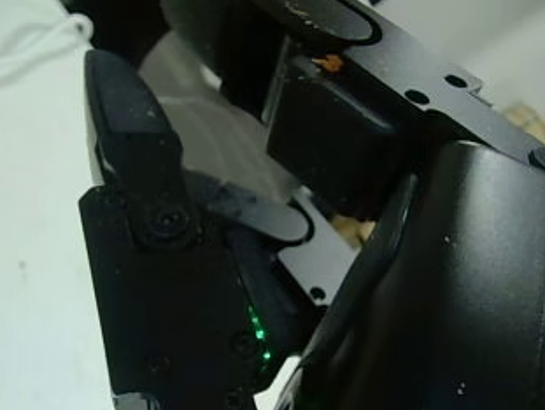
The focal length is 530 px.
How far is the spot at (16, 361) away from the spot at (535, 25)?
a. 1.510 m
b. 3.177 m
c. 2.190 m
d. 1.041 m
b.
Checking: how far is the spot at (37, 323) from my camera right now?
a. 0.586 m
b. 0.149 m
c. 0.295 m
c.
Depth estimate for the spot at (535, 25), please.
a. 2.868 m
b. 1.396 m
a.
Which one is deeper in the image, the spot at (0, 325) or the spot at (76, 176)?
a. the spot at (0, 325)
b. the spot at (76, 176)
b.
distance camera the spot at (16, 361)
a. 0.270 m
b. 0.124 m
a.
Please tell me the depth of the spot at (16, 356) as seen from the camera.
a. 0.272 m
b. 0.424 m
a.
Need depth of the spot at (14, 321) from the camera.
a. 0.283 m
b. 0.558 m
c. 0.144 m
a.
